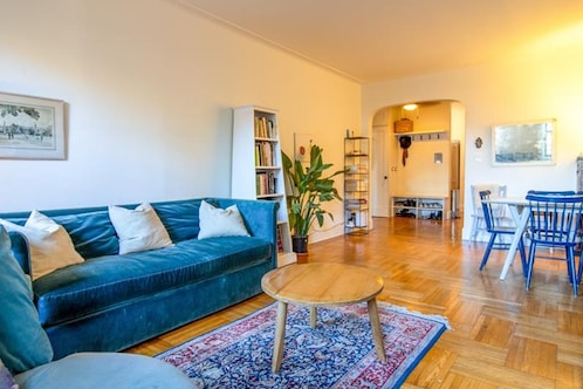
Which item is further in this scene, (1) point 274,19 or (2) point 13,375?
(1) point 274,19

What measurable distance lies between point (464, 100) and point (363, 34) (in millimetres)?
2344

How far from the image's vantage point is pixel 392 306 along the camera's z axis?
2848 millimetres

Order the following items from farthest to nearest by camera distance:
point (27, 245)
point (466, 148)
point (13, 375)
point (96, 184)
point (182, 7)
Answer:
point (466, 148), point (182, 7), point (96, 184), point (27, 245), point (13, 375)

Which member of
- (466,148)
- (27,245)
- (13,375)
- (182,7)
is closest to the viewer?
(13,375)

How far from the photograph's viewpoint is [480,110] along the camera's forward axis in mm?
5420

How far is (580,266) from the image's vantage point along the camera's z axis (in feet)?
10.3

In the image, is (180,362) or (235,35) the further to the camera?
(235,35)

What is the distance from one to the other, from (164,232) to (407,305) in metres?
2.04

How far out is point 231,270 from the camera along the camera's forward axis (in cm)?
282

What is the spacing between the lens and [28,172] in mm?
2587

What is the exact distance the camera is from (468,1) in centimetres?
335

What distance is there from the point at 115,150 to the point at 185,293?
1.42 m

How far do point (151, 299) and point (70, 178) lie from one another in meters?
1.24

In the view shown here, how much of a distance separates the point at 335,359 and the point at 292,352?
0.26 meters

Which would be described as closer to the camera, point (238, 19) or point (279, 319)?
point (279, 319)

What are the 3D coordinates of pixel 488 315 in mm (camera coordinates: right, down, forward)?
(1453, 892, 2664)

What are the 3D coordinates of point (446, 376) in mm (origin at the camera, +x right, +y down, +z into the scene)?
(814, 955, 1897)

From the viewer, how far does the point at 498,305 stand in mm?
2864

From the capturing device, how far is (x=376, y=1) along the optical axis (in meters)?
3.34

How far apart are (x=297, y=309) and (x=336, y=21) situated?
9.52ft

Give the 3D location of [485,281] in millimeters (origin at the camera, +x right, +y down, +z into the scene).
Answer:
(1845, 830, 3444)

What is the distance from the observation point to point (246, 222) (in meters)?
3.43
